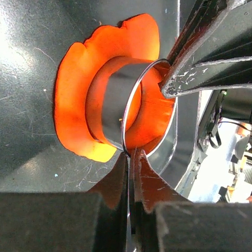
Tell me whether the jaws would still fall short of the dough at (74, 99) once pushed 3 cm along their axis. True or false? False.
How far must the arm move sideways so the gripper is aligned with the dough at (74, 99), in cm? Left: 3.5 cm.
